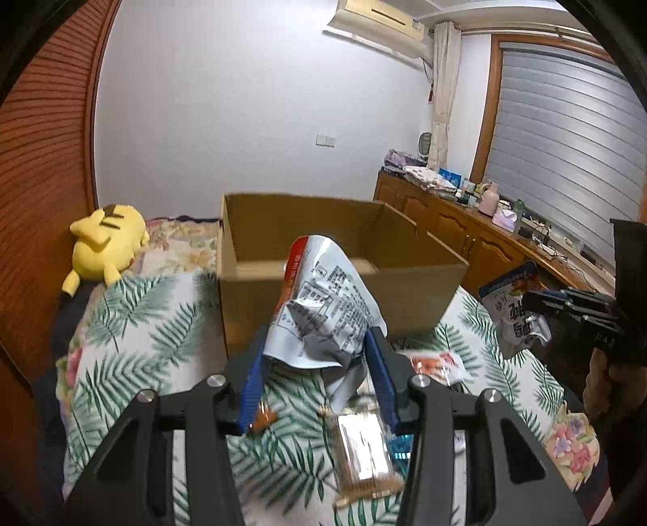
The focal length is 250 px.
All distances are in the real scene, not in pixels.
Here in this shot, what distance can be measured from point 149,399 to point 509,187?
216.1 centimetres

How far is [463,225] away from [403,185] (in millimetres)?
692

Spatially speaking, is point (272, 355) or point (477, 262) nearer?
point (272, 355)

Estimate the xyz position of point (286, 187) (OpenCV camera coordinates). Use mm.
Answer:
(-293, -687, 2016)

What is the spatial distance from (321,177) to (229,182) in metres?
0.789

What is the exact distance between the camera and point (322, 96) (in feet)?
5.439

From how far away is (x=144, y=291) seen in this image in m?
0.317

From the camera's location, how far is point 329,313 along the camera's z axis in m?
0.110

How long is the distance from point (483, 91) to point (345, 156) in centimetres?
142.1

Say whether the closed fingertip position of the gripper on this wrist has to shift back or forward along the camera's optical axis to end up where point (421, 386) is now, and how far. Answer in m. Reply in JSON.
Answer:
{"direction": "back", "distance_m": 0.056}

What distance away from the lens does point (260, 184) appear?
6.288 ft

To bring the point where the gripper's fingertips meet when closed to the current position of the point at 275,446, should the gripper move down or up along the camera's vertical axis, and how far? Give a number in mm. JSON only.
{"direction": "down", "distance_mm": 128}

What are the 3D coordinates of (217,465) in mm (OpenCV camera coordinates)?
(-26, 48, 43)

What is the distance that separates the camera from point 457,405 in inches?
2.70

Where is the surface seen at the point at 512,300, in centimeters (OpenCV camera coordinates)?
(18.5, 3.1, 18.8)

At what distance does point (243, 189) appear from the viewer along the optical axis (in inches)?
74.36

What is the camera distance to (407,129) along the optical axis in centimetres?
206.1

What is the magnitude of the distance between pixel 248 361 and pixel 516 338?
0.239m

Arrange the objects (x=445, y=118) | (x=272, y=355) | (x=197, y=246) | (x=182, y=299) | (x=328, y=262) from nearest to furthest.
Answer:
(x=272, y=355) → (x=328, y=262) → (x=182, y=299) → (x=197, y=246) → (x=445, y=118)

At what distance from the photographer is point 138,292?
30.8cm

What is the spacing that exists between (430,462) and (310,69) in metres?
2.170

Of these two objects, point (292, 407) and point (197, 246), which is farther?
point (197, 246)

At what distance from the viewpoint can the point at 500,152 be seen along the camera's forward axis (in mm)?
1443

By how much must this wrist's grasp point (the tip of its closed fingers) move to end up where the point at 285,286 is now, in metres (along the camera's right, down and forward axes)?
(-0.017, -0.026, -0.013)

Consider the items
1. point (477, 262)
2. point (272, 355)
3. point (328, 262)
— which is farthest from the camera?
point (477, 262)

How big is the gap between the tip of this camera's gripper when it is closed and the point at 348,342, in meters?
0.024

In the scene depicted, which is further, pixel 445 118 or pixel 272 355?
pixel 445 118
